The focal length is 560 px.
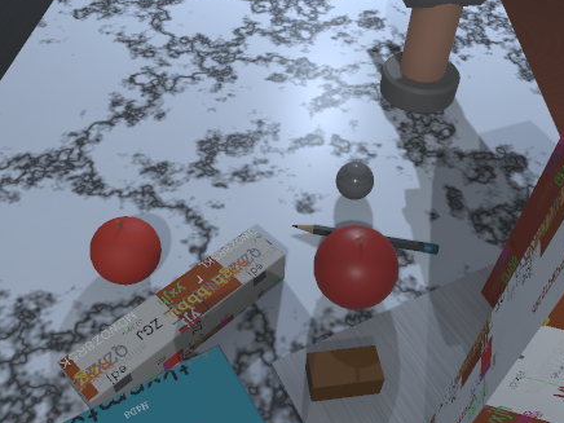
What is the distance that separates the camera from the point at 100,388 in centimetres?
40.2

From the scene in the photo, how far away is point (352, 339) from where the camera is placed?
1.554 feet

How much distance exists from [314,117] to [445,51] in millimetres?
170

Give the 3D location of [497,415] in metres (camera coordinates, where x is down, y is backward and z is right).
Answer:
(0.106, -0.284, 0.111)

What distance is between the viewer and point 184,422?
0.215 meters

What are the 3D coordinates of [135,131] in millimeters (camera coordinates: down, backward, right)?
(-94, -659, -172)

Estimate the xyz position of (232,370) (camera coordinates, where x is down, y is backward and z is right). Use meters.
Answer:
(0.066, -0.230, -0.021)

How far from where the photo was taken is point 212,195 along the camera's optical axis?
23.24 inches

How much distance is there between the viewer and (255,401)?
0.437 metres

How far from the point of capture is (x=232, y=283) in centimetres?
46.8

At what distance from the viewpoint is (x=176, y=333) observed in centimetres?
43.4

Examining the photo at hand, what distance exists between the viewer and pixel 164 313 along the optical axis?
17.56 inches

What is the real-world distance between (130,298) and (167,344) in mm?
90

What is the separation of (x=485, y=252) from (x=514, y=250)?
98 mm

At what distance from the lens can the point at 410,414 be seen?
0.430 m
